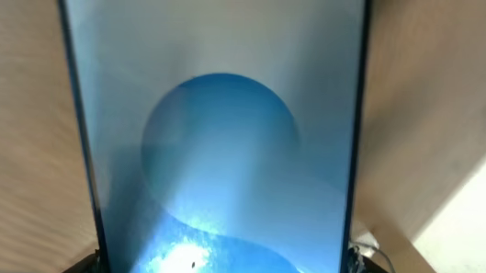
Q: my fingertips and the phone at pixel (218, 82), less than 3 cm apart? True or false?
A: false
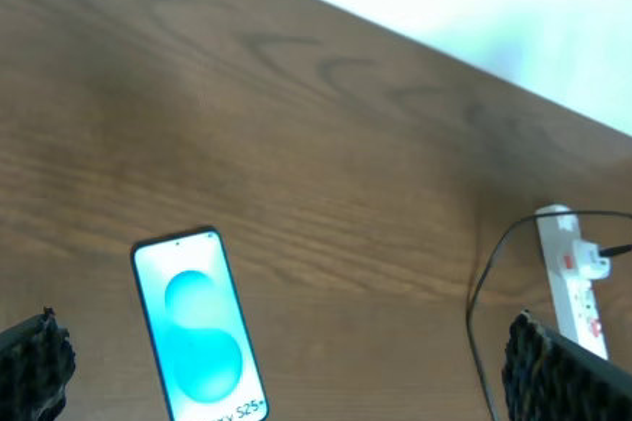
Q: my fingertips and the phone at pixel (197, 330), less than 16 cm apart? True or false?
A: false
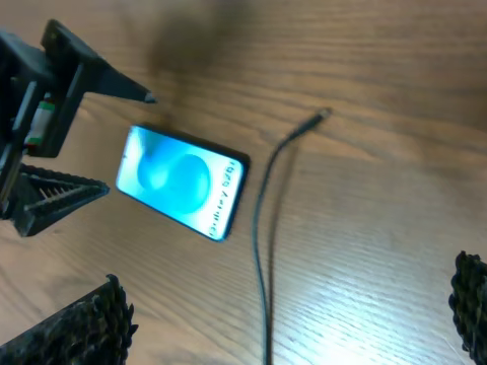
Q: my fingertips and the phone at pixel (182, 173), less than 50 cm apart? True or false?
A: true
